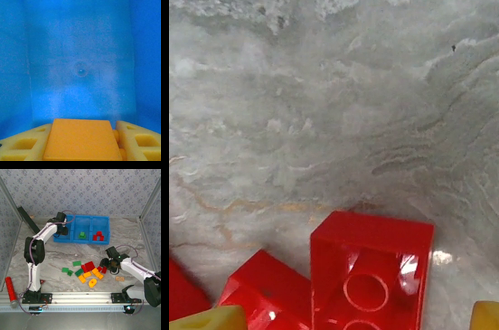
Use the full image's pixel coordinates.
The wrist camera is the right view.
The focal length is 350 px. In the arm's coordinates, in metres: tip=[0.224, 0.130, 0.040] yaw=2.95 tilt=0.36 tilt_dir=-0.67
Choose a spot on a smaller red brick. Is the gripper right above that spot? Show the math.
Smaller red brick: pixel (271, 317)
Spot straight below the gripper: (363, 312)
Error right in the image ≈ -0.032 m
Error up in the image ≈ -0.011 m
Image right, in the arm's axes = (cos(yaw), sin(yaw)) = (cos(2.95), sin(2.95)) = (-0.982, 0.190)
Image up, in the arm's axes = (-sin(yaw), cos(yaw)) = (-0.190, -0.982)
Move = error right × image right + error up × image up = -0.032 × (-0.982, 0.190) + (-0.011) × (-0.190, -0.982) = (0.034, 0.005) m
Target = tip + move = (0.224, 0.130) + (0.034, 0.005) = (0.258, 0.135) m
Length of the move = √(0.034² + 0.005²) = 0.034 m
Lined up (within 0.02 m)? 0.034 ≥ 0.02, so no
